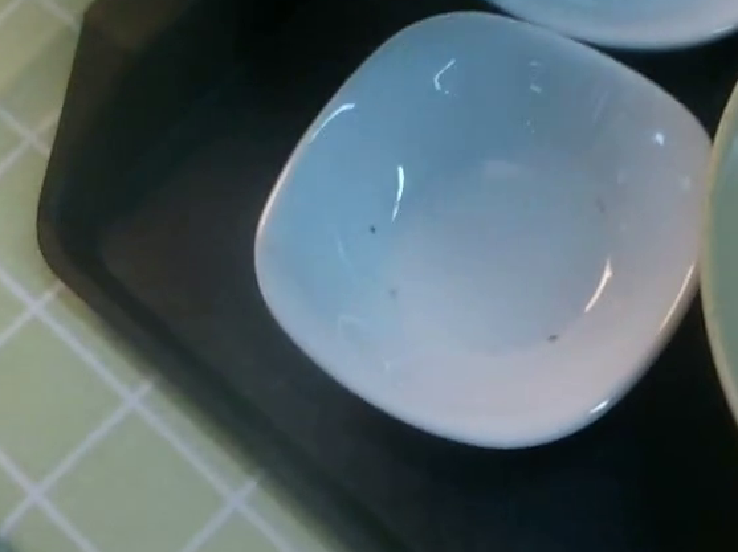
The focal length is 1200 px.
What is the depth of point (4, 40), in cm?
43.8
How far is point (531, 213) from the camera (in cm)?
38.6
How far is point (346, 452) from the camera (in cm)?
37.1
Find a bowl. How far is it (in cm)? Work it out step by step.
Pixel: (482, 215)
Edge pixels: (379, 407), (599, 53)
Size in pixels = sqrt((599 - 379)^2 + (407 - 53)^2) = 417 px
Physical size ≈ 12.7 cm
Depth = focal length * physical size / size in pixels = 1200 * 12.7 / 417 = 36.5 cm
